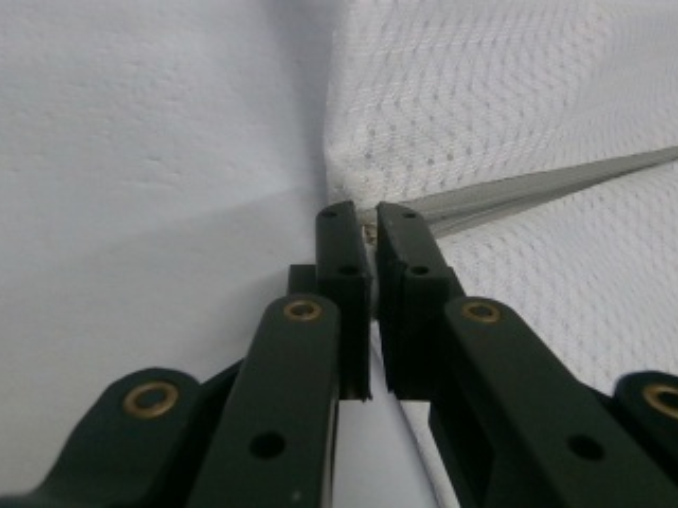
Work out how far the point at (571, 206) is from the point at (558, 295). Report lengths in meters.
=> roughly 0.041 meters
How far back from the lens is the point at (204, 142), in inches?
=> I'd estimate 4.5 inches.
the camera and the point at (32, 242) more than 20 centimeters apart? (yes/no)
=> No
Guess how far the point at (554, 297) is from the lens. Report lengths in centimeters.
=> Roughly 15.7 centimeters.
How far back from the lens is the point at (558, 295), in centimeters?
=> Roughly 15.8 centimeters from the viewpoint.
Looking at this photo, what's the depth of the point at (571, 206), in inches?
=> Maybe 7.0 inches.
